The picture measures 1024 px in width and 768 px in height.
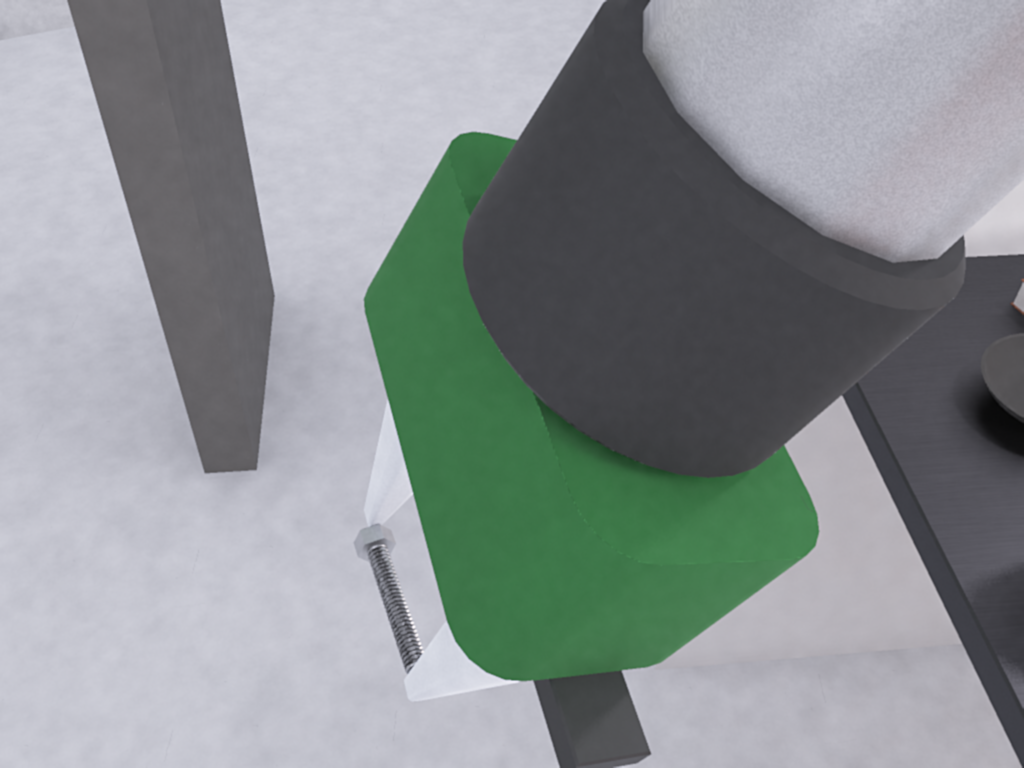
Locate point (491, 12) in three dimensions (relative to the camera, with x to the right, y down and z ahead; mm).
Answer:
(-69, -1255, 3404)

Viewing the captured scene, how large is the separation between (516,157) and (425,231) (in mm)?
43

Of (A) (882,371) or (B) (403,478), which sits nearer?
(B) (403,478)

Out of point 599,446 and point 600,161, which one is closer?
point 600,161

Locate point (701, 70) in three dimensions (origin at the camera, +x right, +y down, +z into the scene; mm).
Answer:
(25, -42, 134)

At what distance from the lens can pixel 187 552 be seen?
1776 millimetres

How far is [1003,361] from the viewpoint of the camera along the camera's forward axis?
83.9cm

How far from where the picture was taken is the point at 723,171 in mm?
133

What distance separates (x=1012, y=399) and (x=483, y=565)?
30.03 inches

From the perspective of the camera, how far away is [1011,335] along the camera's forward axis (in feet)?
2.77

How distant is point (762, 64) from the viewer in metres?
0.13

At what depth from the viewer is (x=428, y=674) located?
0.763 feet

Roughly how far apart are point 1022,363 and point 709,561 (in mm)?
790

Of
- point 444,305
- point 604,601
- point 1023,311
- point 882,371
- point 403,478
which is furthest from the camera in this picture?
point 1023,311

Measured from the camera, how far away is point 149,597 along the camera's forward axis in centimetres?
170.7

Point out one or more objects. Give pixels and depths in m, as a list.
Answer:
- bolt (377, 553): 0.269 m

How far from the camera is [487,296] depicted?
0.538 feet

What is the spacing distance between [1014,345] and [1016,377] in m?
0.03
